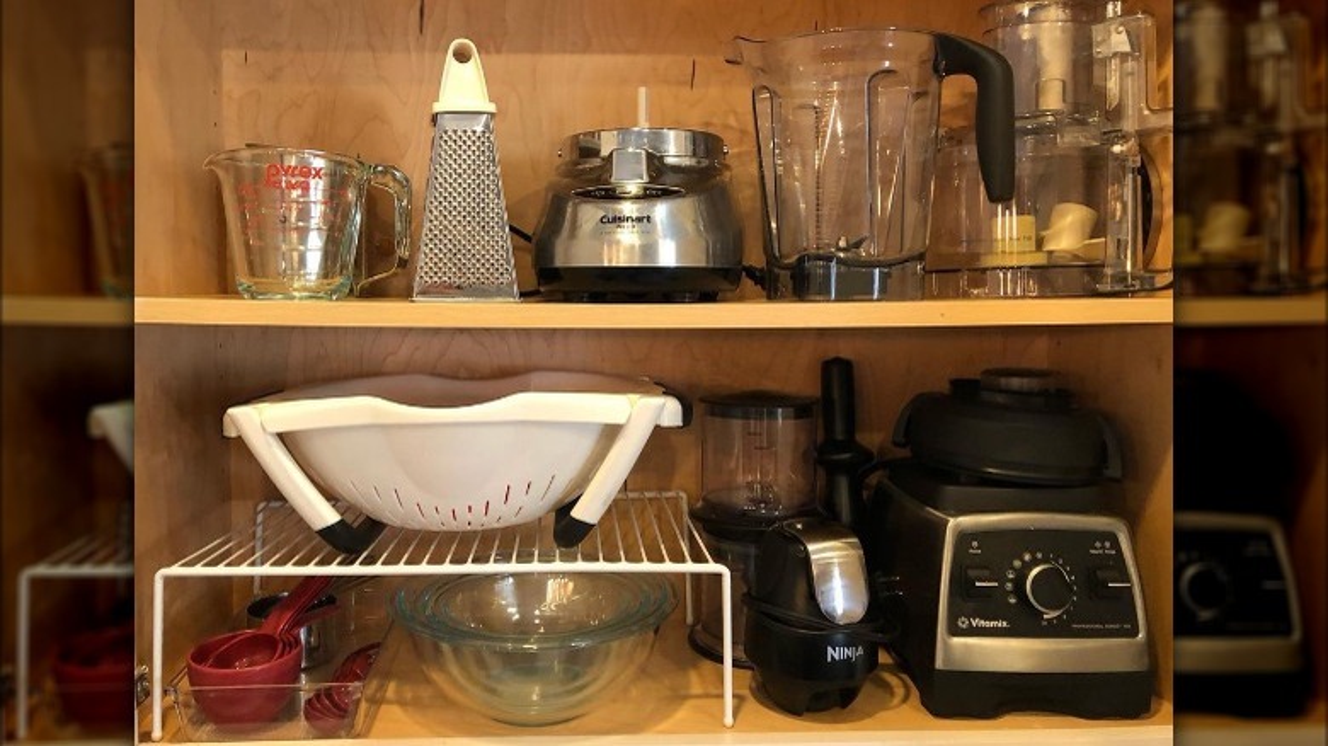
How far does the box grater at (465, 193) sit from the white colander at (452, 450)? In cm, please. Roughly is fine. Best guess: 22 cm.
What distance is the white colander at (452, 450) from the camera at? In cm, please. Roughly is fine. 118 cm or so.
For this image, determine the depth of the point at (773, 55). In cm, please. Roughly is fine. Approximately 128 cm.
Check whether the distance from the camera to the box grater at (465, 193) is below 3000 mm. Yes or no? yes
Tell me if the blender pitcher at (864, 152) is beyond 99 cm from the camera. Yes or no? yes
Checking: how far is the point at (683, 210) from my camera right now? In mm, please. 1236 mm or so.
